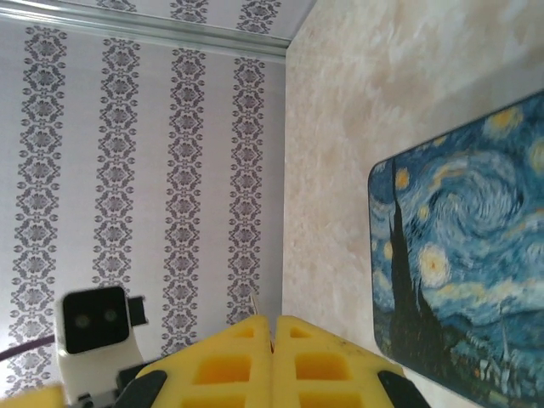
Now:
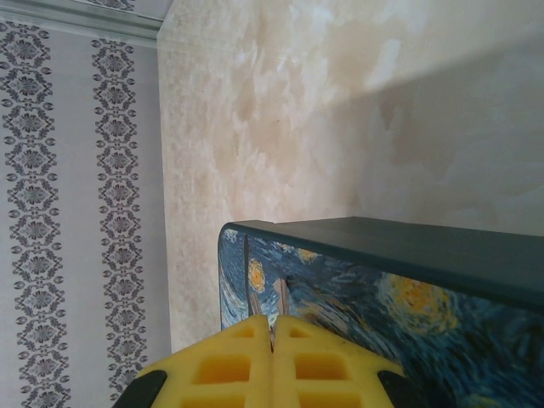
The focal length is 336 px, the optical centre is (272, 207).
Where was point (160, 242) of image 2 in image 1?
[276, 227]
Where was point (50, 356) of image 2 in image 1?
[184, 312]
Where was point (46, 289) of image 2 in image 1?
[186, 255]
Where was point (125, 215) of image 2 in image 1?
[249, 200]
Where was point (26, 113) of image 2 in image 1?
[185, 114]
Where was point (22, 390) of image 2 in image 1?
[162, 336]
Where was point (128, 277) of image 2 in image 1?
[248, 255]
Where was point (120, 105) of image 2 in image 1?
[251, 109]
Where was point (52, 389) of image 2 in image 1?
[183, 341]
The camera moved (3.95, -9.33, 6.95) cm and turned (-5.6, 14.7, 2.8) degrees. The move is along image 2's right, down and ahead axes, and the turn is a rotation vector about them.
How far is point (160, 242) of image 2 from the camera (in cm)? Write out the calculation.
In image 1: (276, 227)
Lens distortion: small
Without the rotation = (276, 227) rotated by (5.6, -14.7, -2.8) degrees = (188, 196)
Shift in y = 196 - 242 = -46 px
Pixels from centre = 196 - 207 = -11 px
Depth = (focal length * move down - pixels from centre * move ahead) / shift = (336 * (-9.33) - (-11) * 6.95) / (-46) = (-3134.88 - (-76.45)) / (-46) = -3058.43 / (-46) = 66.5 cm
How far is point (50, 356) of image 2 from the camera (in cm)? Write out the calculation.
In image 1: (184, 312)
Lens distortion: small
Without the rotation = (184, 312) rotated by (5.6, -14.7, -2.8) degrees = (92, 292)
Shift in y = 292 - 356 = -64 px
Pixels from centre = 292 - 207 = 85 px
Depth = (focal length * move down - pixels from centre * move ahead) / shift = (336 * (-9.33) - 85 * 6.95) / (-64) = (-3134.88 - 590.75) / (-64) = -3725.63 / (-64) = 58.2 cm
